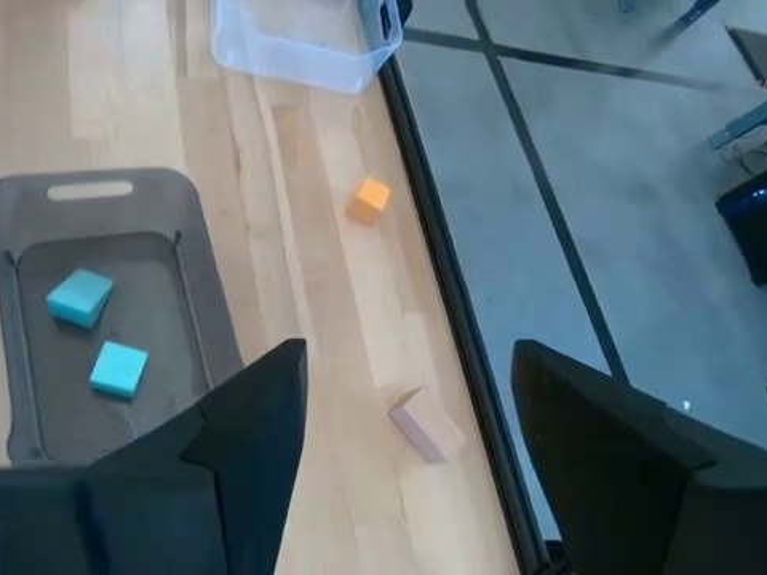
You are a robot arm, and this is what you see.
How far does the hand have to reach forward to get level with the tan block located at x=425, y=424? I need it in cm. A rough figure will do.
29 cm.
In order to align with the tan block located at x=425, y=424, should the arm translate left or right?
Right.
